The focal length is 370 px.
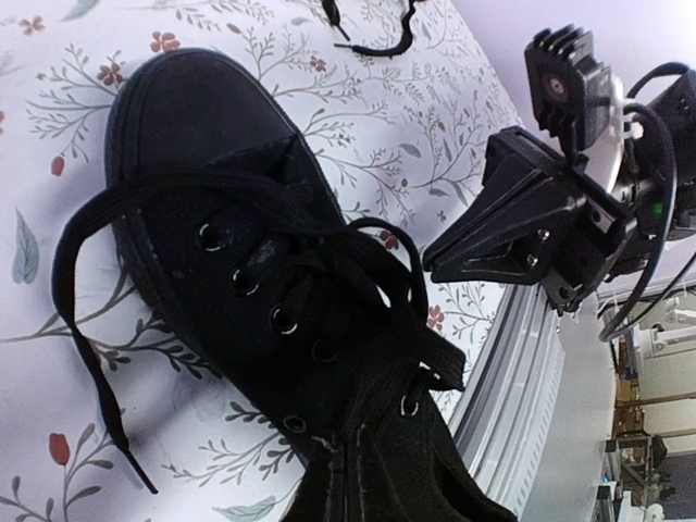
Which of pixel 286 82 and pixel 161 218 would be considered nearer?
pixel 161 218

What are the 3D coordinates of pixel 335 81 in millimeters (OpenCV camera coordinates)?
(-6, -116, 229)

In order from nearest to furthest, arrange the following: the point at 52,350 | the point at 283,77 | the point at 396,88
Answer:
the point at 52,350, the point at 283,77, the point at 396,88

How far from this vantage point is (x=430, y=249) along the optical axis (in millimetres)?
178

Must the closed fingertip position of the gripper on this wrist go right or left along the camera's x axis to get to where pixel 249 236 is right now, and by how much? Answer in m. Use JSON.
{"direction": "left", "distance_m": 0.028}

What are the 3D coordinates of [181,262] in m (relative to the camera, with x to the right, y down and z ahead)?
(-0.047, 0.002, 0.099)

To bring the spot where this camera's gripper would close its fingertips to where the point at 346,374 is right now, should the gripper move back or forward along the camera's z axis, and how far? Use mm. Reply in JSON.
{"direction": "forward", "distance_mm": 18}

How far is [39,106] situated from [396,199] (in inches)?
8.16

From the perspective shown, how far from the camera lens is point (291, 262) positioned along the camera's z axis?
0.114 m

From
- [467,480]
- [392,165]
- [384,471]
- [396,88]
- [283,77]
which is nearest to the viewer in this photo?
[384,471]

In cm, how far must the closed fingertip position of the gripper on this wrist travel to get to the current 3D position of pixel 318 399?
1.8

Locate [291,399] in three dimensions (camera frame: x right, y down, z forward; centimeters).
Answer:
(-1.6, 4.4, 10.6)

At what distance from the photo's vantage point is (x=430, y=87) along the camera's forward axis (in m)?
0.327

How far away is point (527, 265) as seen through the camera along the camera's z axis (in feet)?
0.626

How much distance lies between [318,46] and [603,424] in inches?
30.85

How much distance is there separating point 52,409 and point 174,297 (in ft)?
0.203

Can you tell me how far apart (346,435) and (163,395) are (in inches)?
2.72

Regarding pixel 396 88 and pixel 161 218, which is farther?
pixel 396 88

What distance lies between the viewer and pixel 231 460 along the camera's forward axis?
0.127m

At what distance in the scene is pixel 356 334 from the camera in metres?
0.116

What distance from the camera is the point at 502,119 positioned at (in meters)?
0.470

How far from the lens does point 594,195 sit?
165mm

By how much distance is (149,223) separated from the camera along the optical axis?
0.096 m

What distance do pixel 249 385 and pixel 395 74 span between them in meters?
0.275

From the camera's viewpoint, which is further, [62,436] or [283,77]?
[283,77]

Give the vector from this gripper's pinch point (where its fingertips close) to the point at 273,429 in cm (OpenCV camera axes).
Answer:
(-3.0, 2.1, 5.0)

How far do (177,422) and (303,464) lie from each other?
0.200 feet
